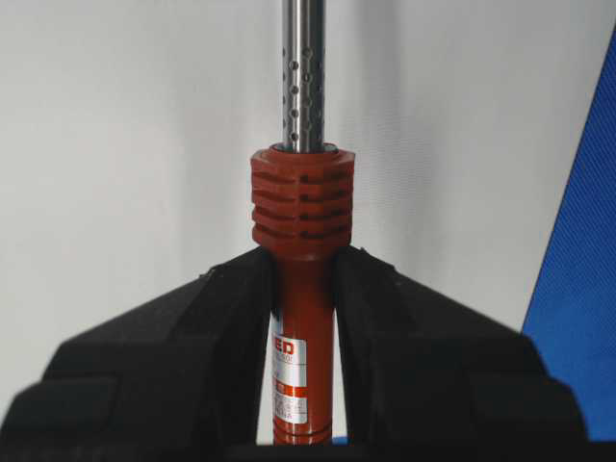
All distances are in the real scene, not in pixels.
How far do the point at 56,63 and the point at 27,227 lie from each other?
0.196ft

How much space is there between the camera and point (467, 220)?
0.820 feet

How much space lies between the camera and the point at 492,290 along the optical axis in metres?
0.27

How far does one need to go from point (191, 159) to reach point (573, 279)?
180 millimetres

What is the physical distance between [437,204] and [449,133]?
0.03 metres

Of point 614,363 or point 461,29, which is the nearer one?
point 461,29

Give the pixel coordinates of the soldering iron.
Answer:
(301,318)

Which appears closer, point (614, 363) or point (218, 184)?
point (218, 184)

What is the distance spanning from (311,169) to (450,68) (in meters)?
0.10

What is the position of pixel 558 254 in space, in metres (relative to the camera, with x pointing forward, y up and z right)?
(0.272, -0.006, 0.111)

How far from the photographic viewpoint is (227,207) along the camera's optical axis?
22.5 cm

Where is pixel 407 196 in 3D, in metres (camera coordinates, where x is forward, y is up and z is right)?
(0.238, 0.016, 0.039)

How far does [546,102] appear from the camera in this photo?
0.23 m

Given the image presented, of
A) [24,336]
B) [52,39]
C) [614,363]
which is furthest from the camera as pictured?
[614,363]

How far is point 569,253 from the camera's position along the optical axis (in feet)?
0.89

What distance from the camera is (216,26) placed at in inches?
7.46

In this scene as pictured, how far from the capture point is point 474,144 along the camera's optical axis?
0.23 metres

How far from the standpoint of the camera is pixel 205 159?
21.3 cm
